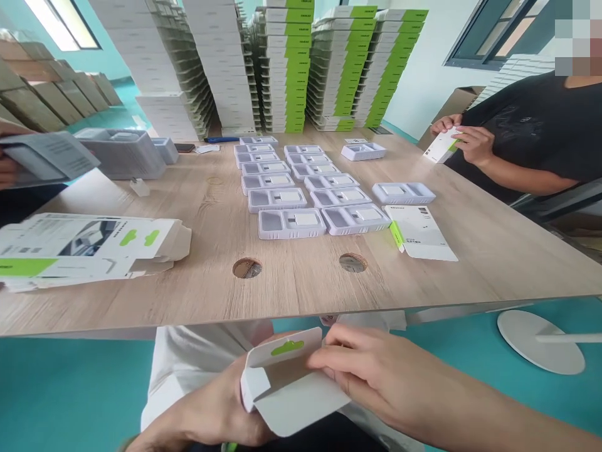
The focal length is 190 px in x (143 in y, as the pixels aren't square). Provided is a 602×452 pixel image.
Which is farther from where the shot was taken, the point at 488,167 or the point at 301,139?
the point at 301,139

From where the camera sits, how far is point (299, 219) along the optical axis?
43.1 cm

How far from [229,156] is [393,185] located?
22.18 inches

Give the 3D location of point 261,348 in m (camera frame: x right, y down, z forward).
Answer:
(-0.039, 0.157, 0.190)

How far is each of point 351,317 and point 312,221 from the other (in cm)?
39.6

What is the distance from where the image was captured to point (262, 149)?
697mm

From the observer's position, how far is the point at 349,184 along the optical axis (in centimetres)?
55.8

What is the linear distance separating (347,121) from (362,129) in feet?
0.487

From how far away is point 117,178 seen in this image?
0.526m

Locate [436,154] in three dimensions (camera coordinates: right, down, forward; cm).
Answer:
(50.0, -35.2, 74.7)

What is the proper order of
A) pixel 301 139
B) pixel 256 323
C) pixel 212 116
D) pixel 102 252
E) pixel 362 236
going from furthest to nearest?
pixel 212 116, pixel 301 139, pixel 256 323, pixel 362 236, pixel 102 252

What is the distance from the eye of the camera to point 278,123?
0.847 metres

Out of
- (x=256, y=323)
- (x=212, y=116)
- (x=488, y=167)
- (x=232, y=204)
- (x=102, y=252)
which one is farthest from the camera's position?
(x=212, y=116)

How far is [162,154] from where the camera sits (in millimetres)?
561

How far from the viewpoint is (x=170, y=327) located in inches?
16.09

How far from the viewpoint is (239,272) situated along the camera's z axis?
0.350 metres

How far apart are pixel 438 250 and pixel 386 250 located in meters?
0.089

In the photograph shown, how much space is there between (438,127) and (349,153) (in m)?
0.329

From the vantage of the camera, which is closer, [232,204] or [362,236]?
[362,236]

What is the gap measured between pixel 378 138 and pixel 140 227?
1056mm

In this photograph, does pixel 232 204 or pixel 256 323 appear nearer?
pixel 232 204

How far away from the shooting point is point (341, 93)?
87.4 centimetres

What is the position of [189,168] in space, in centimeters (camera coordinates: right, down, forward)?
(-36.6, -25.2, 61.3)
